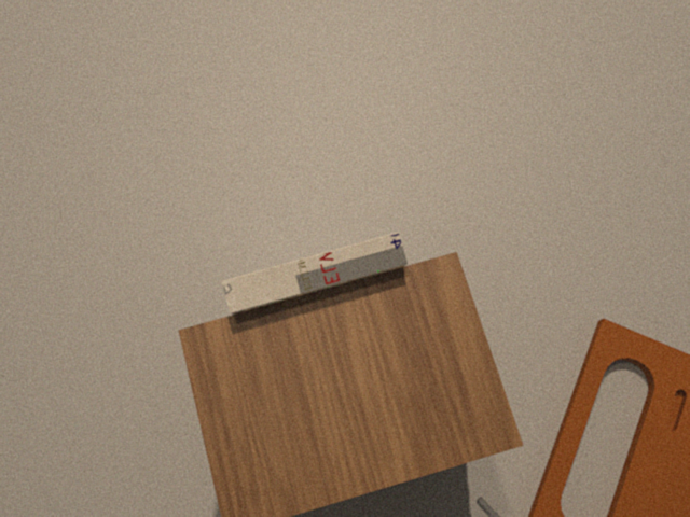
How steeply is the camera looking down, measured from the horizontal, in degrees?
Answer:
74
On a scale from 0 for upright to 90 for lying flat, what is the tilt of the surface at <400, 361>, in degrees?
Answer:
90
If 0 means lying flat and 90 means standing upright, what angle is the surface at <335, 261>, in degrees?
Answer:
11
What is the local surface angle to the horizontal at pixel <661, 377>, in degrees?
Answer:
0
